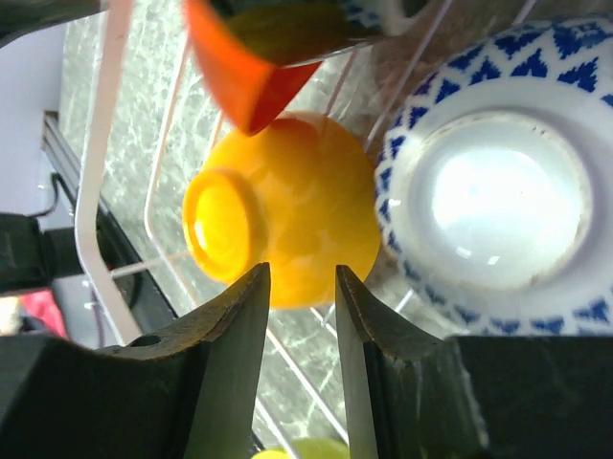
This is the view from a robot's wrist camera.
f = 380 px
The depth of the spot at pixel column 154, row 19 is 354 mm.
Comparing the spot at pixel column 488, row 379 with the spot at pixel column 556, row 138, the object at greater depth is the spot at pixel column 556, row 138.
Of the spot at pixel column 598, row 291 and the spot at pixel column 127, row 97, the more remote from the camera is the spot at pixel column 127, row 97.
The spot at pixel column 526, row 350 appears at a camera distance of 33 mm.
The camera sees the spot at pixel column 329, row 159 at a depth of 169 mm.
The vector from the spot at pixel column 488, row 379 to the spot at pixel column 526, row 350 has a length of 5 mm.
